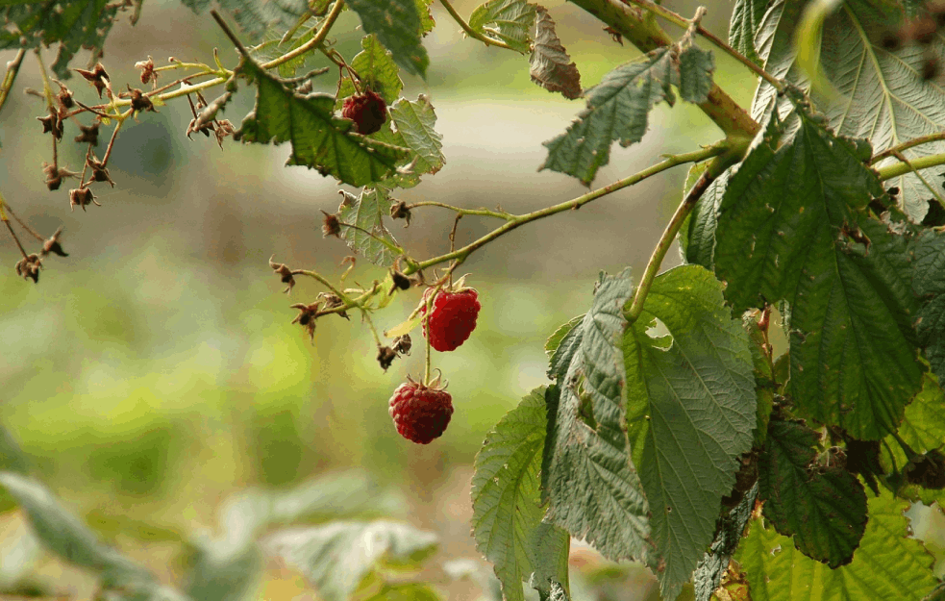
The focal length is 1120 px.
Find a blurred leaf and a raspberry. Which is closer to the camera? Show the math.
Blurred leaf: pixel (825, 274), depth: about 29.3 cm
Raspberry: pixel (420, 412), depth: about 36.1 cm
Compare the depths: 29.3 < 36.1
Answer: blurred leaf
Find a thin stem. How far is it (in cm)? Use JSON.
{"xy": [571, 204], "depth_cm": 29.8}
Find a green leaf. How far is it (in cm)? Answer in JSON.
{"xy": [686, 413], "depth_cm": 30.7}
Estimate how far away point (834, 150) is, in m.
0.292
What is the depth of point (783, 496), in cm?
30.7
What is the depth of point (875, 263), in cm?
28.9
